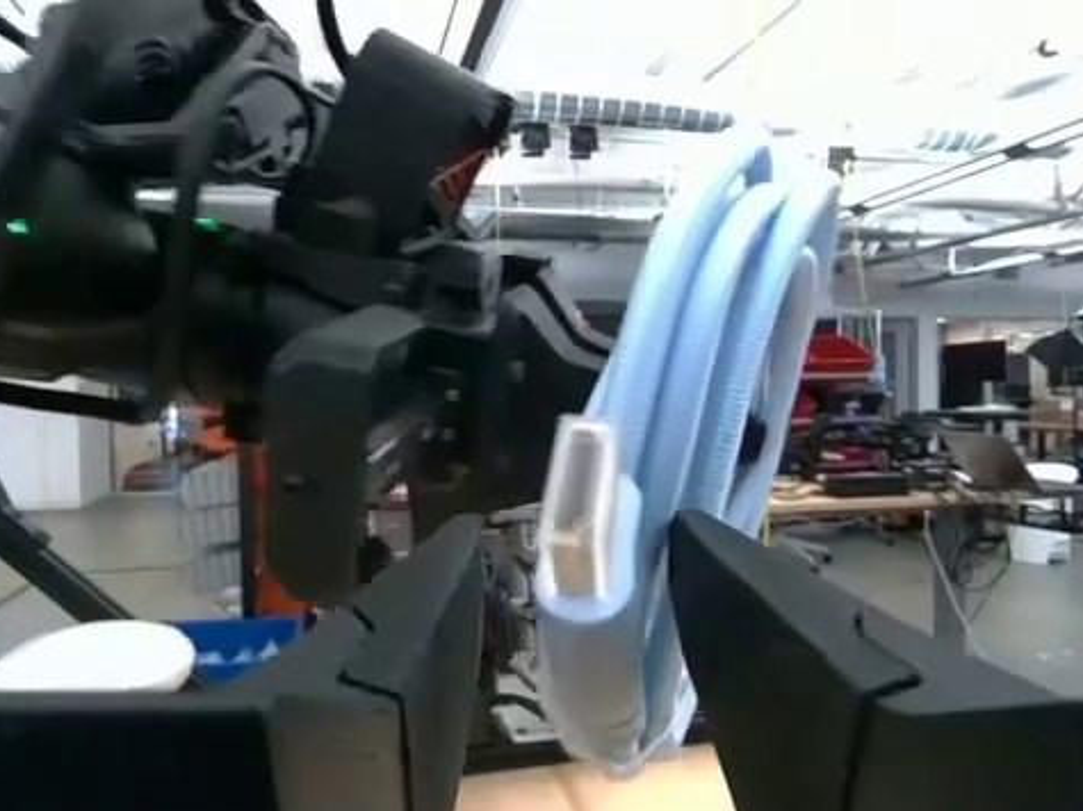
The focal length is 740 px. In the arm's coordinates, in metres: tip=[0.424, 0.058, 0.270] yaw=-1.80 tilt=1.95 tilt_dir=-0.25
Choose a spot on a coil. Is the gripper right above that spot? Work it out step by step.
Coil: pixel (694, 388)
Where the gripper would land: (586, 724)
Error right in the picture ≈ 0.017 m
Error up in the picture ≈ -0.009 m (measured in the arm's xy plane; from this camera angle, the point appears above the landing spot)
Picture right, in the arm's axes = (cos(yaw), sin(yaw)) = (cos(-1.80), sin(-1.80)) = (-0.227, -0.974)
Picture up, in the arm's axes = (-sin(yaw), cos(yaw)) = (0.974, -0.227)
Move = error right · picture right + error up · picture up = 0.017 · (-0.227, -0.974) + (-0.009) · (0.974, -0.227) = (-0.013, -0.015) m
Goal = tip + move = (0.424, 0.058) + (-0.013, -0.015) = (0.411, 0.043) m
Distance to move = √((-0.013)² + (-0.015)²) = 0.01985 m
Lined up (within 0.02 m)? 0.01985 < 0.02, so yes
